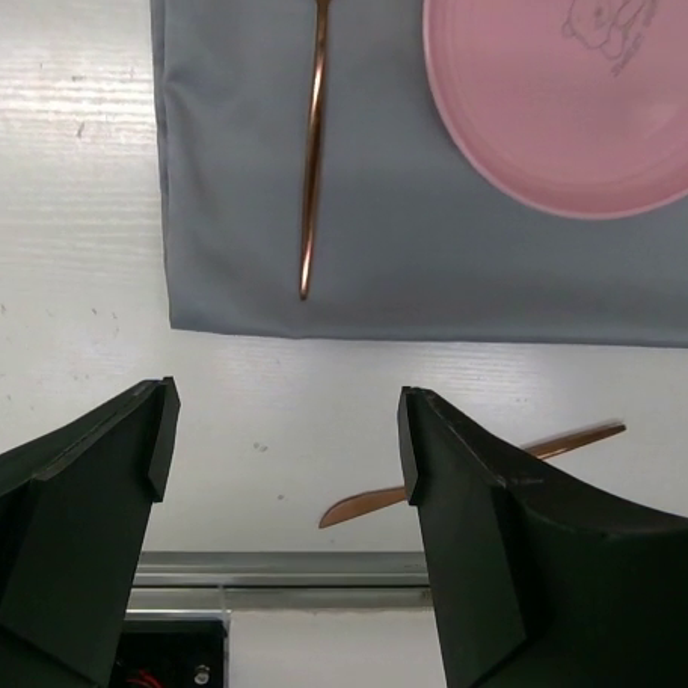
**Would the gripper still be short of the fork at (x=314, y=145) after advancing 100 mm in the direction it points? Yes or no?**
Yes.

